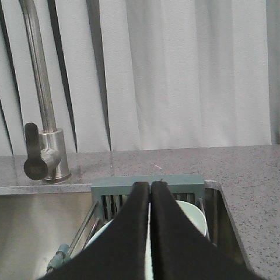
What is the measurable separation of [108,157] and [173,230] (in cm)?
59.2

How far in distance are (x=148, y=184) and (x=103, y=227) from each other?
1.080ft

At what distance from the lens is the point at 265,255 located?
30.2 cm

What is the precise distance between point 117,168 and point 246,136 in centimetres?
31.2

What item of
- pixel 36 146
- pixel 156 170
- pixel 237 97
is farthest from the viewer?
pixel 237 97

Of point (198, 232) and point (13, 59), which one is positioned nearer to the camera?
point (198, 232)

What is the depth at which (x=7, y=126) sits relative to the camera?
709 mm

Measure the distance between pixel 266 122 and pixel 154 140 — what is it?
26.2 centimetres

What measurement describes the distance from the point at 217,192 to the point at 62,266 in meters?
0.421

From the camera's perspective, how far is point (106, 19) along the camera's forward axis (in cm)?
60.6

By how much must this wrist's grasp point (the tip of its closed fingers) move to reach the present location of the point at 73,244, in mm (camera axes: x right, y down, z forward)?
(-92, 111, 267)

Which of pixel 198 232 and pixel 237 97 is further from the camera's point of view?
pixel 237 97

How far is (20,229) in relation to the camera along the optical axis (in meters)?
0.555

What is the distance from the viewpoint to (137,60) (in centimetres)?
65.2

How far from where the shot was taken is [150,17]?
2.014ft

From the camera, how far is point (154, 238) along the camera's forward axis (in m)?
0.090

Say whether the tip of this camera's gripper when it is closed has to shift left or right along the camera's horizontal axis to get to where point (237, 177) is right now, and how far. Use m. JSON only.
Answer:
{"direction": "right", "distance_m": 0.164}

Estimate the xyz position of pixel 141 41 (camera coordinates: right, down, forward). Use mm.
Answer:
(3, -220, 633)

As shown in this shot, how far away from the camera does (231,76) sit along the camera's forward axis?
645 millimetres

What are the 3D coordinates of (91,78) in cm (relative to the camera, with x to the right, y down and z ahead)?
(-10.9, -13.9, 65.0)

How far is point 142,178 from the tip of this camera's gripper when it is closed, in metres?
0.382

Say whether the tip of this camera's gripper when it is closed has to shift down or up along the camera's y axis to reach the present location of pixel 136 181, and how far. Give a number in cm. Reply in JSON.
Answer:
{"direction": "down", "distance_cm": 4.6}

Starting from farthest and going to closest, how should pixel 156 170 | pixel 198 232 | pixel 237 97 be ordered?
pixel 237 97 > pixel 156 170 > pixel 198 232

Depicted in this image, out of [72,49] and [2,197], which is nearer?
[2,197]

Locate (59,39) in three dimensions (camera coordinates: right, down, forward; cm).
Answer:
(-17.8, -22.2, 63.7)

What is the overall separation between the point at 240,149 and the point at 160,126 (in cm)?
18.9

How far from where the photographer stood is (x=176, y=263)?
0.210 ft
